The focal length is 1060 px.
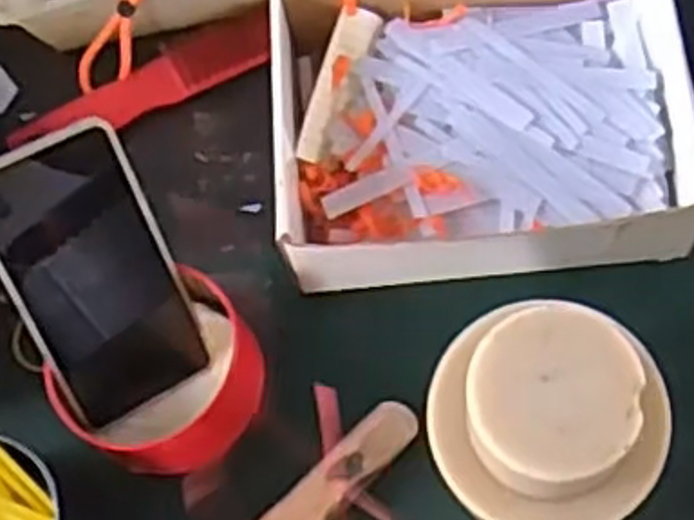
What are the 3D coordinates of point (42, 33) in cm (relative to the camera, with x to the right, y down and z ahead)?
(-19.6, -14.8, 71.1)

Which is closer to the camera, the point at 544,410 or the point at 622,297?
the point at 544,410

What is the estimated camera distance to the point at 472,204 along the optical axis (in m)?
0.63

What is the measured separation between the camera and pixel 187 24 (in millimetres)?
710

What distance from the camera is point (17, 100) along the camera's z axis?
28.94 inches

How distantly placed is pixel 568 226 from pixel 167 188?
259 millimetres

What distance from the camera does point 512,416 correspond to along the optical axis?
0.45 metres

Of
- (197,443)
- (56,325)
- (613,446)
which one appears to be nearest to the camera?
(613,446)

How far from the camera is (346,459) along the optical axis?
1.942 feet

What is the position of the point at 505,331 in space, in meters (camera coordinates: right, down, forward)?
(0.071, 0.032, 0.471)

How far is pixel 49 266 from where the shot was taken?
855 millimetres

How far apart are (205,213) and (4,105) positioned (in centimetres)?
16.0

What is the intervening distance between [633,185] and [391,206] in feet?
0.48

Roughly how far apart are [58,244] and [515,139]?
40.4cm

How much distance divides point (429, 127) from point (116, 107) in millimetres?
212

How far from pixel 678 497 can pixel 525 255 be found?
0.521ft

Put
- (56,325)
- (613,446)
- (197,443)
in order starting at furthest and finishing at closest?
(56,325) > (197,443) > (613,446)

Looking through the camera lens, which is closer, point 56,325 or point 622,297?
point 622,297

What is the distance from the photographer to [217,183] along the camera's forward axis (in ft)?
2.28

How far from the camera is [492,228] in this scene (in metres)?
0.62

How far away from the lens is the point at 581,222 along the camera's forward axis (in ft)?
2.01

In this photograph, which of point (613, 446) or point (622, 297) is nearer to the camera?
point (613, 446)

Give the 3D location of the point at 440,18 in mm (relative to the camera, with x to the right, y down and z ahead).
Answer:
(59, -152, 663)
